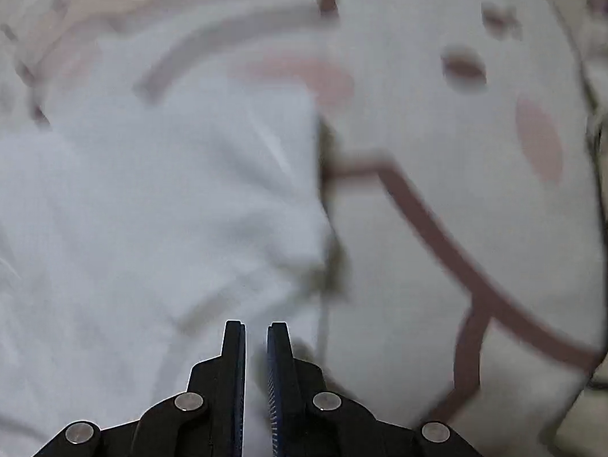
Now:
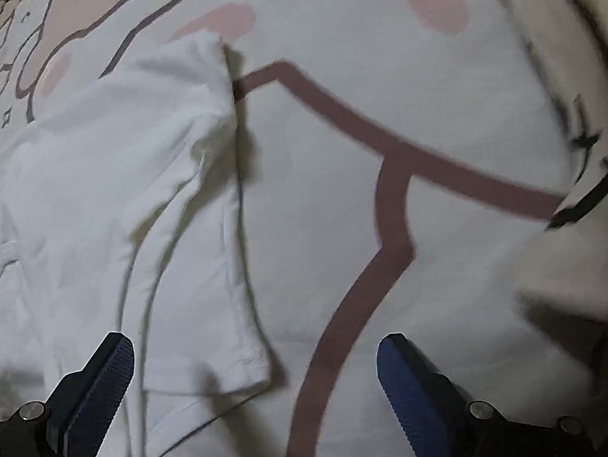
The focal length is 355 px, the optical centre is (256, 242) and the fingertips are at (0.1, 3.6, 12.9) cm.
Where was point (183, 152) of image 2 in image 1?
[262, 241]
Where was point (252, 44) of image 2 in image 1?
[348, 119]
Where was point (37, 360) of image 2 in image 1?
[34, 417]
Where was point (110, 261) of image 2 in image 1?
[148, 338]
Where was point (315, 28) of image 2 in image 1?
[421, 127]
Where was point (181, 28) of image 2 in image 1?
[255, 65]
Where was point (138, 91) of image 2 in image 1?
[206, 142]
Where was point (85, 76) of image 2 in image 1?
[118, 83]
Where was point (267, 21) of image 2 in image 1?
[367, 97]
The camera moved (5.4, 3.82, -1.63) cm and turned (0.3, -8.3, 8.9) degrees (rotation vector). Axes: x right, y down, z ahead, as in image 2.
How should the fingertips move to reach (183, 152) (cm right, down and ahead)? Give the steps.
In image 1: (262, 241)
Lens distortion: small
Without the rotation = (262, 241) rotated by (-0.3, 8.3, -8.9) degrees = (314, 238)
Shift in x = 314 - 183 = 131 px
Pixels from centre = 314 - 256 = 58 px
Depth = (focal length · move right - pixels from centre · move ahead) / shift = (355 · 5.4 - 58 · (-1.63)) / 131 = (1917 - (-94.54)) / 131 = 2011.54 / 131 = 15.4 cm
Right of the camera ≈ -3.3 cm
Down from the camera ≈ -4.0 cm
From the fingertips = (right, down, depth) - fingertips = (-3.3, -4.0, 15.4) - (0.1, 3.6, 12.9) = (-3.4, -7.6, 2.5) cm
Between the fingers? no
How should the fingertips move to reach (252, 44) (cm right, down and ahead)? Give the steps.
In image 1: (348, 119)
Lens distortion: large, but it has little effect on this depth
Without the rotation = (348, 119) rotated by (-0.3, 8.3, -8.9) degrees = (384, 98)
Shift in x = 384 - 252 = 132 px
Pixels from centre = 384 - 256 = 128 px
Depth = (focal length · move right - pixels from centre · move ahead) / shift = (355 · 5.4 - 128 · (-1.63)) / 132 = (1917 - (-208.64)) / 132 = 2125.64 / 132 = 16.1 cm
Right of the camera ≈ -0.2 cm
Down from the camera ≈ -10.1 cm
From the fingertips = (right, down, depth) - fingertips = (-0.2, -10.1, 16.1) - (0.1, 3.6, 12.9) = (-0.3, -13.7, 3.2) cm
Between the fingers? no
